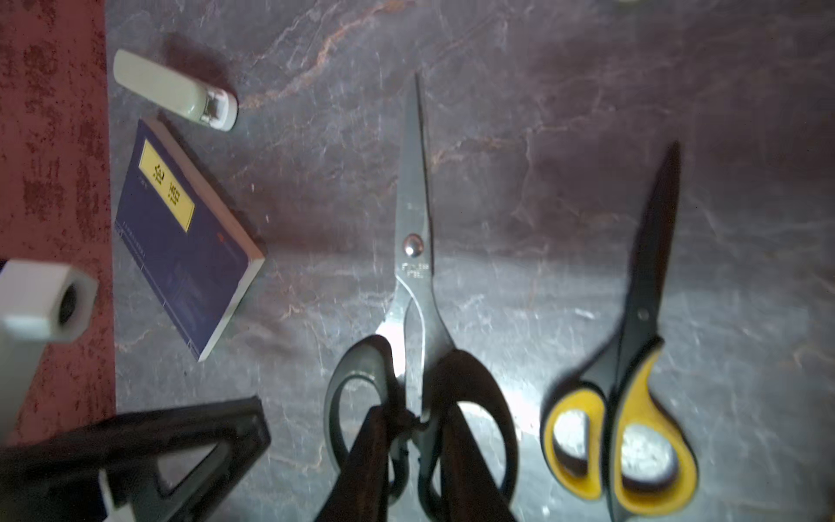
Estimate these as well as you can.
- What's the span of the grey stapler along its longest direction?
- 10.6 cm
- How wide does the grey stapler measure?
- 2.9 cm
- If I'm looking through this camera, how far away is the grey stapler?
- 22.1 cm
- How far off is the blue book from whoever took this picture?
- 27.4 cm
